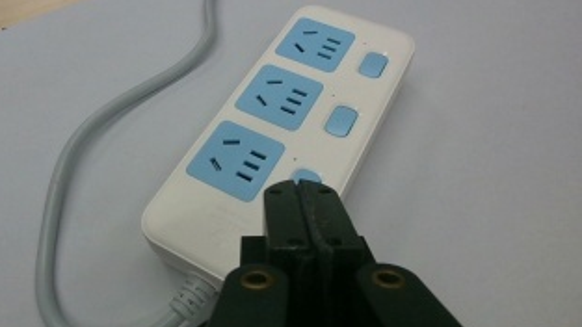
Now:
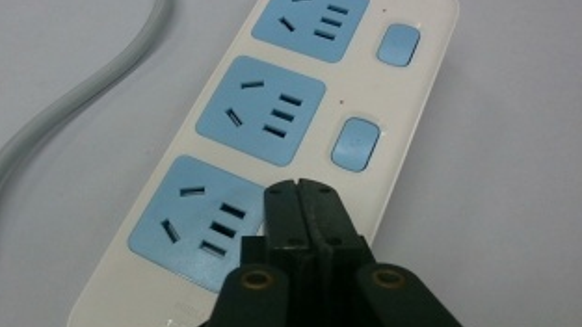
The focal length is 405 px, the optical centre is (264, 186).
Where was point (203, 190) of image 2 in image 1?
[238, 142]
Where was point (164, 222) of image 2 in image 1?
[212, 159]
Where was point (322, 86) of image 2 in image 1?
[321, 86]
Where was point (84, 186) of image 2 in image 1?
[145, 149]
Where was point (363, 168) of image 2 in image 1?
[345, 135]
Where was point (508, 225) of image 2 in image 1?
[445, 191]
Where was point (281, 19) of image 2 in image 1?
[295, 44]
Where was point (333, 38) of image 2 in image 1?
[330, 58]
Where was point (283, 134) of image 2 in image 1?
[293, 112]
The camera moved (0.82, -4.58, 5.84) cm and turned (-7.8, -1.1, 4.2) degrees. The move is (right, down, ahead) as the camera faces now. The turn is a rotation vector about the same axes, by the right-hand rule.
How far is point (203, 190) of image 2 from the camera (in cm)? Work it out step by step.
Same point in image 1: (238, 142)
Lens distortion: small
With the camera's turn undone = (238, 142) rotated by (7.8, 1.1, -4.2) degrees = (240, 87)
Disparity in y = 87 - 190 = -103 px
Pixels from centre = 87 - 186 = -99 px
Depth = (focal length * move down - pixels from centre * move ahead) / disparity = (405 * (-4.58) - (-99) * 5.84) / (-103) = (-1854.9 - (-578.16)) / (-103) = -1276.74 / (-103) = 12.4 cm
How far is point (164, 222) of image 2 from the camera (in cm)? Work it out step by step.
Same point in image 1: (212, 159)
Lens distortion: small
With the camera's turn undone = (212, 159) rotated by (7.8, 1.1, -4.2) degrees = (215, 107)
Disparity in y = 107 - 222 = -115 px
Pixels from centre = 107 - 186 = -79 px
Depth = (focal length * move down - pixels from centre * move ahead) / disparity = (405 * (-4.58) - (-79) * 5.84) / (-115) = (-1854.9 - (-461.36)) / (-115) = -1393.54 / (-115) = 12.1 cm
